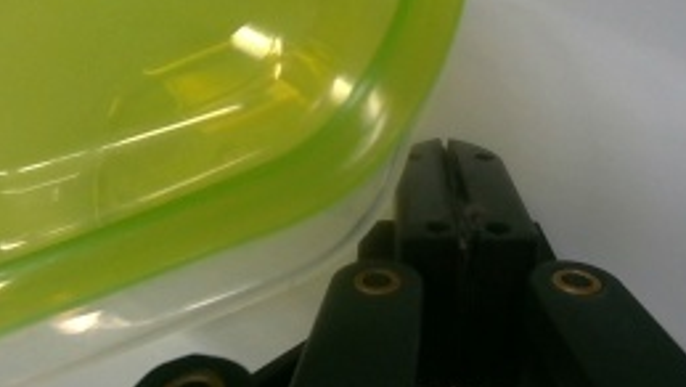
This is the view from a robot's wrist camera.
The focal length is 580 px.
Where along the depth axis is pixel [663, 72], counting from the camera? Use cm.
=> Around 12.7 cm
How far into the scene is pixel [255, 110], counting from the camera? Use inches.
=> Around 5.2 in
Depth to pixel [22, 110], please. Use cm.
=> Around 15.5 cm
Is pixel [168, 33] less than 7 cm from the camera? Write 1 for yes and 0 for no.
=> 0
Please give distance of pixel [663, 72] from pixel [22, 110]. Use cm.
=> Around 16.1 cm
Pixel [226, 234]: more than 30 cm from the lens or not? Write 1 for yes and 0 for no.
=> 0
